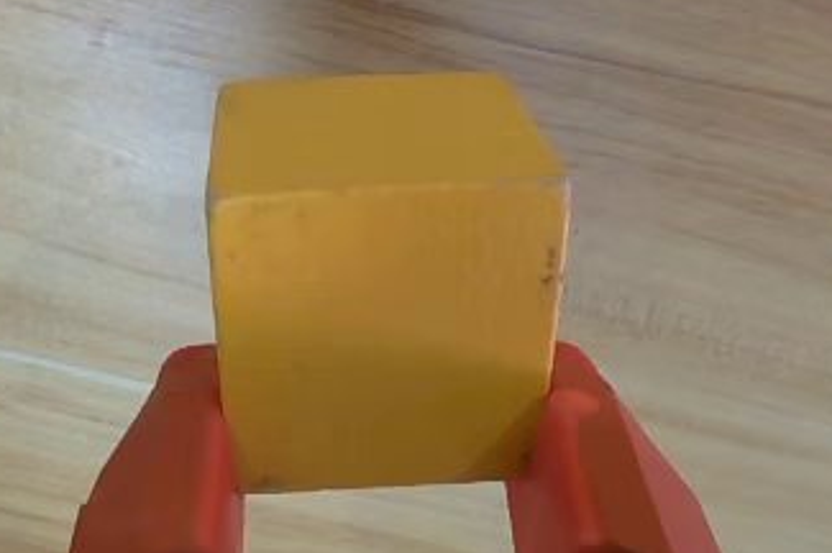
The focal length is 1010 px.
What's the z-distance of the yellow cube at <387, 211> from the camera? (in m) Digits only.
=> 0.111
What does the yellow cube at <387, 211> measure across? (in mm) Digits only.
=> 40
